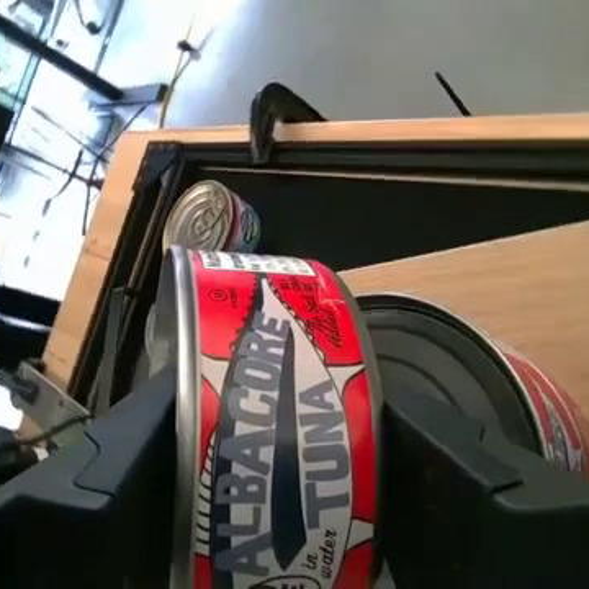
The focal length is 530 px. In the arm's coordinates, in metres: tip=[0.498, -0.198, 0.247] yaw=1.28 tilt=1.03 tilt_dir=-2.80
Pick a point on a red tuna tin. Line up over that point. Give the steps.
Red tuna tin: pixel (267, 408)
Where the gripper would land: (579, 465)
Offset right in the picture ≈ 0.016 m (measured in the arm's xy plane; from this camera angle, the point appears left of the landing spot)
Offset up in the picture ≈ -0.010 m (measured in the arm's xy plane; from this camera angle, the point appears above the landing spot)
Picture right, in the arm's axes = (cos(yaw), sin(yaw)) = (cos(1.28), sin(1.28)) = (0.287, 0.958)
Picture up, in the arm's axes = (-sin(yaw), cos(yaw)) = (-0.958, 0.287)
Move = offset right × picture right + offset up × picture up = 0.016 × (0.287, 0.958) + (-0.010) × (-0.958, 0.287) = (0.014, 0.012) m
New position = tip + move = (0.498, -0.198) + (0.014, 0.012) = (0.512, -0.186) m
Distance to move = √(0.014² + 0.012²) = 0.018 m
Lined up before moving (within 0.02 m)? 0.018 < 0.02, so yes
